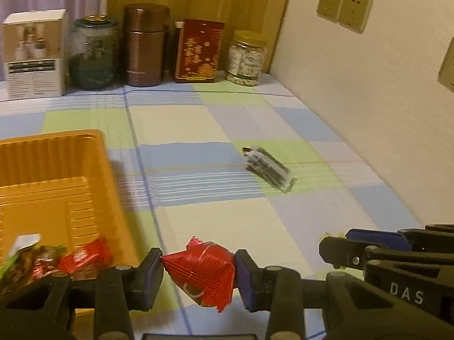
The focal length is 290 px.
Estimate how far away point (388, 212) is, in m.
0.454
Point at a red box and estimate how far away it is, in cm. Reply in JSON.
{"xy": [198, 52], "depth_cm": 66.3}
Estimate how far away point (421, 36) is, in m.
0.374
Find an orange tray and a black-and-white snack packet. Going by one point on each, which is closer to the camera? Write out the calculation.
Orange tray: pixel (23, 148), depth: about 35.4 cm
Black-and-white snack packet: pixel (269, 168), depth: about 45.1 cm
Comparison: 35.4 < 45.1
Closer to the camera: orange tray
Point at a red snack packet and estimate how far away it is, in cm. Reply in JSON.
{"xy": [204, 274], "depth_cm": 14.1}
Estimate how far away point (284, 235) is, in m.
0.385
